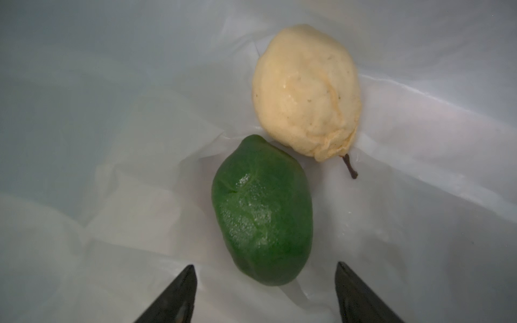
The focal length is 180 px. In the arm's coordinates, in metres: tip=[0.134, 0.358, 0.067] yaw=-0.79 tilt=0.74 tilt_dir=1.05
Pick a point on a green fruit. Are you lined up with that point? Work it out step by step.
Green fruit: at (261, 194)
Where the gripper would land if it went straight down: (263, 268)
Offset right in the image ≈ 0.000 m
Offset up in the image ≈ 0.037 m
Image right, in the arm's axes = (cos(yaw), sin(yaw)) = (cos(-0.79), sin(-0.79)) = (0.704, -0.710)
Image up, in the arm's axes = (-sin(yaw), cos(yaw)) = (0.710, 0.704)
Move = offset right · image right + offset up · image up = 0.000 · (0.704, -0.710) + 0.037 · (0.710, 0.704) = (0.026, 0.026) m
Goal = tip + move = (0.134, 0.358) + (0.026, 0.026) = (0.160, 0.384) m
Distance to move = √(0.026² + 0.026²) = 0.037 m
Lined up (within 0.02 m)? 0.037 ≥ 0.02, so no
